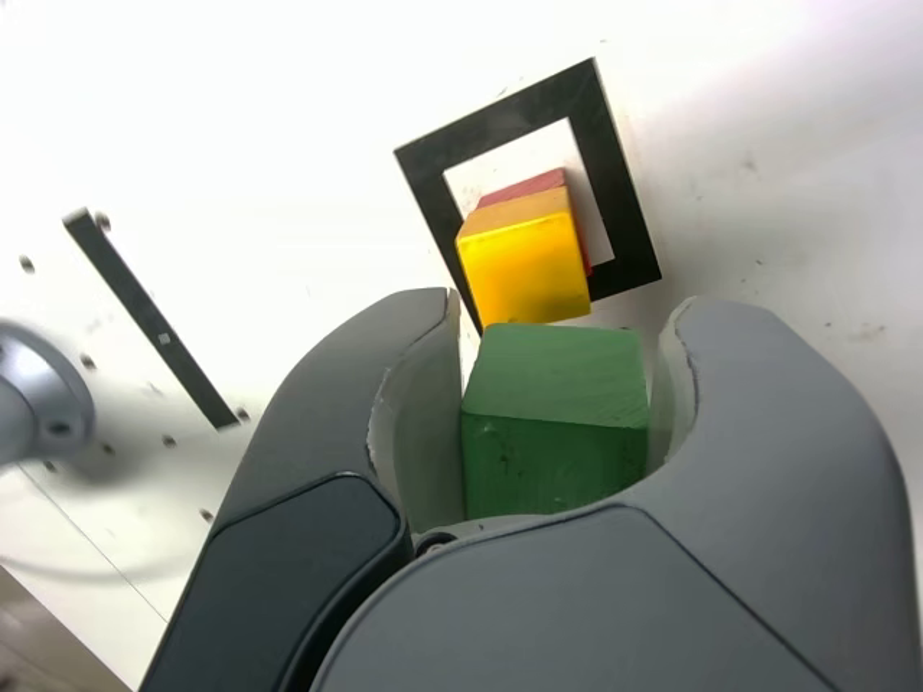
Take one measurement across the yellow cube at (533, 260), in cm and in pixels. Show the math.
Real size ≈ 4.0 cm
Endpoints: (466, 277), (578, 249)
Apparent size = sqrt((578 - 466)^2 + (277 - 249)^2) = 115 px
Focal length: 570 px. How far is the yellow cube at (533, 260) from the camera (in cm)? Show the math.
Distance from the camera = focal length * real size / apparent size = 570 * 4.0 / 115 = 19.8 cm
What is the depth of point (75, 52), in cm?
26.6
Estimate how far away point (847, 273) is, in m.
0.261
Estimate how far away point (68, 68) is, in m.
0.270
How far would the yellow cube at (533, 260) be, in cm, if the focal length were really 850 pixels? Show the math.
Distance from the camera = focal length * real size / apparent size = 850 * 4.0 / 115 = 29.6 cm
